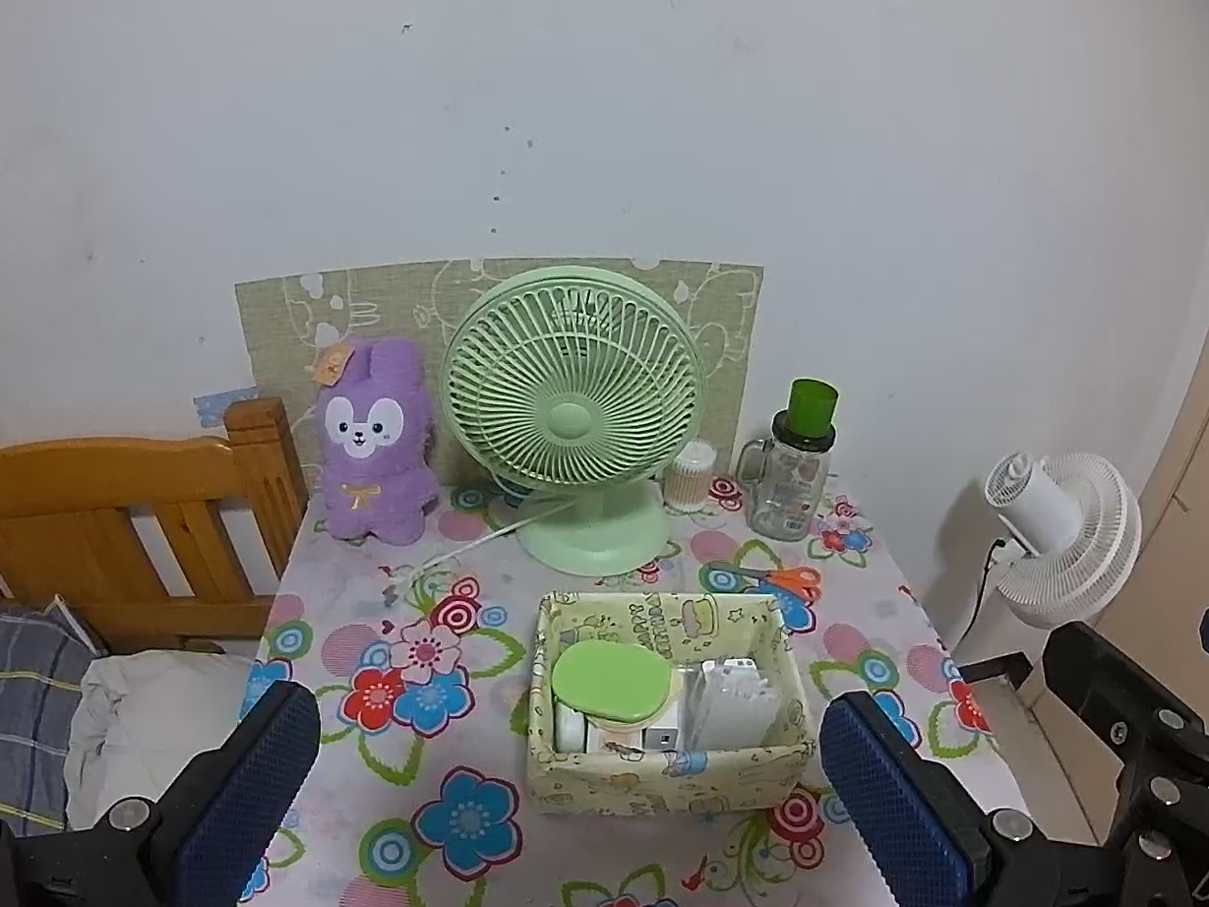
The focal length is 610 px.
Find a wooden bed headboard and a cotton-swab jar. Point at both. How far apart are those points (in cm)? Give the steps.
Wooden bed headboard: pixel (97, 525), depth ≈ 70.0 cm
Cotton-swab jar: pixel (693, 476), depth ≈ 70.1 cm
Difference across the image ≈ 84.5 cm
Depth difference = 70.1 - 70.0 = 0.1 cm
Distance = sqrt(difference across the image^2 + depth difference^2) = sqrt(84.5^2 + 0.1^2) = 84.5 cm
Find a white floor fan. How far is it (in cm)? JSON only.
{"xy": [1061, 535], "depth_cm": 68.1}
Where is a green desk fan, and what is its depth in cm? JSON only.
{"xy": [574, 417], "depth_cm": 47.3}
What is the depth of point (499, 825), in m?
0.422
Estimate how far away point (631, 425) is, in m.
0.482
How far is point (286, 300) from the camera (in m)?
0.593
